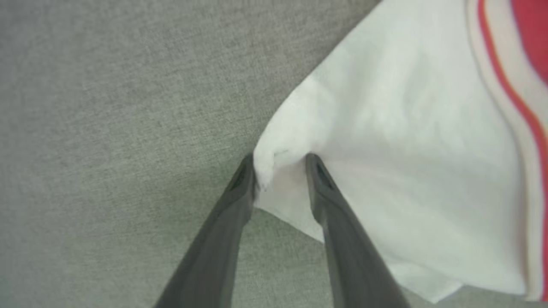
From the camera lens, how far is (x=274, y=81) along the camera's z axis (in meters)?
0.08

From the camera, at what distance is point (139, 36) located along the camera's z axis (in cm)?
7.9

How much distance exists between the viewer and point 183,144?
3.43 inches

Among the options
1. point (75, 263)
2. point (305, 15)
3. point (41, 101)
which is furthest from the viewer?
point (75, 263)

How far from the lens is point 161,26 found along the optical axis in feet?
0.26

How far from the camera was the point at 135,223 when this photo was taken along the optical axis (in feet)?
0.33

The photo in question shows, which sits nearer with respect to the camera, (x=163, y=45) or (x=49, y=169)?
(x=163, y=45)

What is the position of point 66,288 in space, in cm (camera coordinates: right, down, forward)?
(-12.9, 8.8, 12.1)

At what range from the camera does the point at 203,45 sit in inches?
3.05

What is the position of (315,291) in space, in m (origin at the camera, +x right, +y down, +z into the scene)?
(0.021, 0.069, 0.099)

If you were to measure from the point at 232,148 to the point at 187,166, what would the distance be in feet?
0.07

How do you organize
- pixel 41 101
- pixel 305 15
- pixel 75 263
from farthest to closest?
pixel 75 263 → pixel 41 101 → pixel 305 15

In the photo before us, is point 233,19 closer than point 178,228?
Yes

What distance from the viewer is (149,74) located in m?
0.08

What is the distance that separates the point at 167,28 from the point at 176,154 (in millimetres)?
49

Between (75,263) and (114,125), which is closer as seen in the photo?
(114,125)

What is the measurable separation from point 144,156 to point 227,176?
1.51 inches

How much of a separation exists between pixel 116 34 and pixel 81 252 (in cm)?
11.7

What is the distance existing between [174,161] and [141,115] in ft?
0.08

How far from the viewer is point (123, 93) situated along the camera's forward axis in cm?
8.5

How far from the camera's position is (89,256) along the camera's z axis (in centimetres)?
11.0

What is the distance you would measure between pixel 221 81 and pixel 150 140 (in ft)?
0.13

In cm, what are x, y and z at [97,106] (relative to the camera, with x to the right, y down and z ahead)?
(-7.6, -1.8, 8.8)
